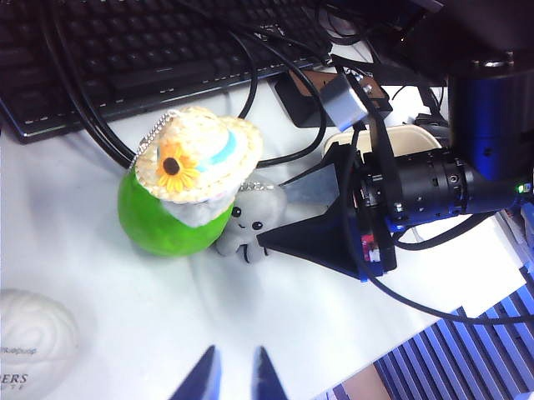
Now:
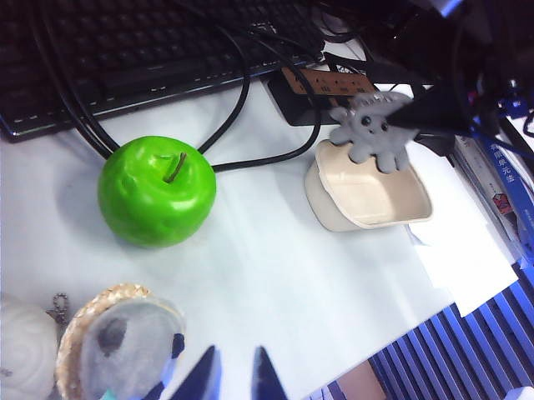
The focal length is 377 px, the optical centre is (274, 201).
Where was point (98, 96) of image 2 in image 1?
[108, 97]
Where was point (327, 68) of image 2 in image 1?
[334, 70]
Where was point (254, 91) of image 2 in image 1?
[262, 93]
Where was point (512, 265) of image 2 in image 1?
[520, 269]
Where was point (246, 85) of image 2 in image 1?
[254, 86]
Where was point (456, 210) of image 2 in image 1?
hidden
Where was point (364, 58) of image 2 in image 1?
[371, 60]
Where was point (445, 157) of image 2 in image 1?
hidden
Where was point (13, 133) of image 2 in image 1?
[24, 134]
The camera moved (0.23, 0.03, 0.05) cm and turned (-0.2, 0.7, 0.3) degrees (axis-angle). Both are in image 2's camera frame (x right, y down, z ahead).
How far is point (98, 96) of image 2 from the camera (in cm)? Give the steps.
Same point in image 1: (108, 97)
Lens distortion: small
With the camera's turn undone = (108, 97) rotated by (0.2, -0.7, -0.3) degrees = (102, 96)
Shift in x = 102 − 98 = 4 px, too small to triangulate
Depth ≈ 31.0 cm
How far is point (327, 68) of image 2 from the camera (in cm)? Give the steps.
Same point in image 1: (334, 70)
Lens distortion: small
With the camera's turn undone = (334, 70) rotated by (0.2, -0.7, -0.3) degrees = (329, 68)
Shift in x = 329 − 327 = 2 px, too small to triangulate
Depth ≈ 62.1 cm
